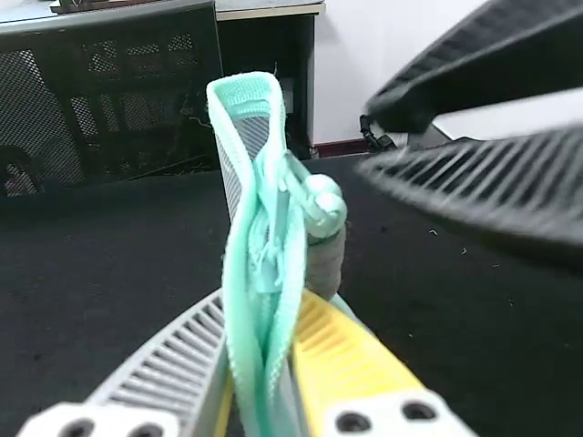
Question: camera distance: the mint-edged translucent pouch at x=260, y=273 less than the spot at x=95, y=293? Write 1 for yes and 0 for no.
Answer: 1

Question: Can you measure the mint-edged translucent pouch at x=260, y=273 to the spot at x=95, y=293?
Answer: Approximately 29 cm

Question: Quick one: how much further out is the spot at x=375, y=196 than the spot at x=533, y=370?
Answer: Approximately 16 cm

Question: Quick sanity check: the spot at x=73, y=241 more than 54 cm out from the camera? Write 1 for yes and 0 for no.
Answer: 0

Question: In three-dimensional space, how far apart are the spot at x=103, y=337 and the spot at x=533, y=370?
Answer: Approximately 31 cm

